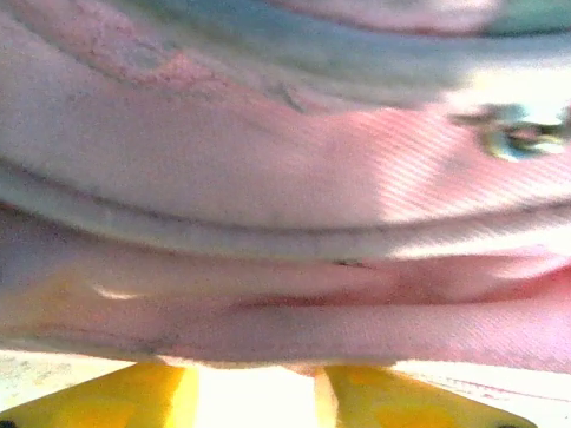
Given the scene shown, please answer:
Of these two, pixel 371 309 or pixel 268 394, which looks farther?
pixel 268 394

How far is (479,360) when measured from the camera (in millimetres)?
83

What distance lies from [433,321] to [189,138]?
0.054 m

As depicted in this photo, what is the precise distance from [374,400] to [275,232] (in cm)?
3.0

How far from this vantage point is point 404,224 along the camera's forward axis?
2.81 inches

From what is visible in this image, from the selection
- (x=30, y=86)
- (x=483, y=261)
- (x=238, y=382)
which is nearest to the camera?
(x=30, y=86)

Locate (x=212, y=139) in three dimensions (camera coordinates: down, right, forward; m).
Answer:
(-0.011, -0.011, 0.066)

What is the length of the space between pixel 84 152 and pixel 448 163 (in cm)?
5.3

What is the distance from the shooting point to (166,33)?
2.23 inches

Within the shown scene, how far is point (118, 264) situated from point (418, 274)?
5.2 centimetres

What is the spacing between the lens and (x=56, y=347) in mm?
78

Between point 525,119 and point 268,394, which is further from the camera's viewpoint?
point 268,394

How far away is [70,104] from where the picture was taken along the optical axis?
0.062 metres

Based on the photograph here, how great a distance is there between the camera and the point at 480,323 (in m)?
0.085

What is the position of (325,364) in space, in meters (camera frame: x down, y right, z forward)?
(0.027, 0.007, 0.084)

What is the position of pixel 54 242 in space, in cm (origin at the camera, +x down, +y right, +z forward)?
(0.5, -3.8, 7.2)

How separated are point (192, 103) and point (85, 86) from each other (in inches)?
0.60

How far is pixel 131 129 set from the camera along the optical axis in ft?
0.211

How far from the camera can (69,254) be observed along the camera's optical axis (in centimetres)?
7.3

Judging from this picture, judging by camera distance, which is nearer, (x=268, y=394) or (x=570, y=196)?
(x=570, y=196)

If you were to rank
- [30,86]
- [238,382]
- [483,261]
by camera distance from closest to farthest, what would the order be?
[30,86], [483,261], [238,382]

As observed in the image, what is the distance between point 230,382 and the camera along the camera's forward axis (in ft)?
0.390
